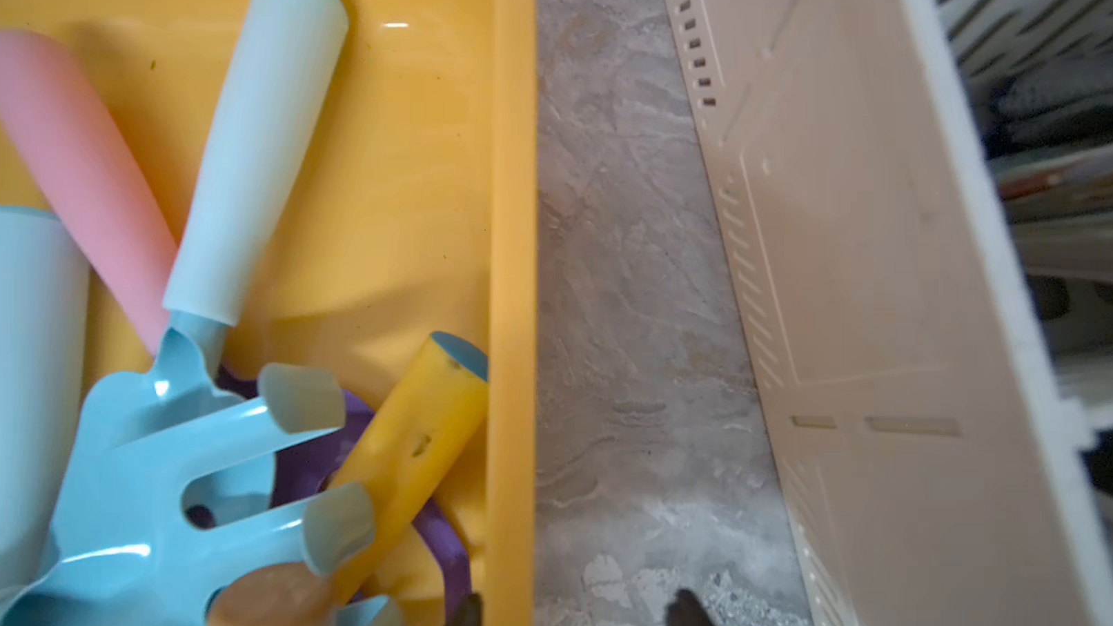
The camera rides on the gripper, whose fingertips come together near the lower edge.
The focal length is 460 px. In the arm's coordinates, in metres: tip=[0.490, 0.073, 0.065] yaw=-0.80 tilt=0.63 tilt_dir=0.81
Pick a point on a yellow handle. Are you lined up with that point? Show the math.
Yellow handle: at (422, 428)
Going straight down, the gripper lands at: (589, 557)
Gap right in the image ~ -0.042 m
Gap up in the image ~ 0.036 m
Image right, in the arm's axes = (cos(yaw), sin(yaw)) = (cos(-0.80), sin(-0.80)) = (0.697, -0.717)
Image up, in the arm's axes = (-sin(yaw), cos(yaw)) = (0.717, 0.697)
Move = gap right * image right + gap up * image up = -0.042 * (0.697, -0.717) + 0.036 * (0.717, 0.697) = (-0.003, 0.055) m
Goal = tip + move = (0.490, 0.073) + (-0.003, 0.055) = (0.487, 0.128) m
Distance to move = sqrt((-0.003)**2 + 0.055**2) = 0.055 m
Lined up (within 0.02 m)? 0.055 >= 0.02, so no
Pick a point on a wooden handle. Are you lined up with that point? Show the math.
Wooden handle: at (270, 615)
Going straight down, the gripper lands at: (589, 557)
Gap right in the image ~ -0.061 m
Gap up in the image ~ 0.002 m
Image right, in the arm's axes = (cos(yaw), sin(yaw)) = (cos(-0.80), sin(-0.80)) = (0.697, -0.717)
Image up, in the arm's axes = (-sin(yaw), cos(yaw)) = (0.717, 0.697)
Move = gap right * image right + gap up * image up = -0.061 * (0.697, -0.717) + 0.002 * (0.717, 0.697) = (-0.041, 0.045) m
Goal = tip + move = (0.490, 0.073) + (-0.041, 0.045) = (0.449, 0.118) m
Distance to move = sqrt((-0.041)**2 + 0.045**2) = 0.061 m
Lined up (within 0.02 m)? 0.061 >= 0.02, so no
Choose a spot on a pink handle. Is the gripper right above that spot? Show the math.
Pink handle: at (40, 95)
Going straight down, the gripper lands at: (589, 557)
Gap right in the image ~ -0.146 m
Gap up in the image ~ 0.118 m
Image right, in the arm's axes = (cos(yaw), sin(yaw)) = (cos(-0.80), sin(-0.80)) = (0.697, -0.717)
Image up, in the arm's axes = (-sin(yaw), cos(yaw)) = (0.717, 0.697)
Move = gap right * image right + gap up * image up = -0.146 * (0.697, -0.717) + 0.118 * (0.717, 0.697) = (-0.017, 0.187) m
Goal = tip + move = (0.490, 0.073) + (-0.017, 0.187) = (0.473, 0.260) m
Distance to move = sqrt((-0.017)**2 + 0.187**2) = 0.188 m
Lined up (within 0.02 m)? 0.188 >= 0.02, so no
